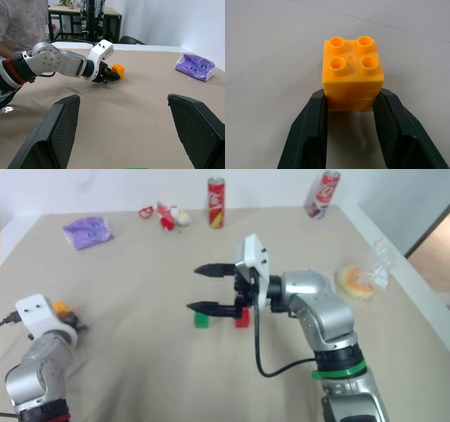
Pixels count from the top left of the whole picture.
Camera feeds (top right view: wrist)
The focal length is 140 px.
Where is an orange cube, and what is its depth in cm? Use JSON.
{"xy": [352, 73], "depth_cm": 7.2}
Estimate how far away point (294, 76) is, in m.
0.117
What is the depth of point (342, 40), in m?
0.082
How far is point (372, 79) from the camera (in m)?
0.070
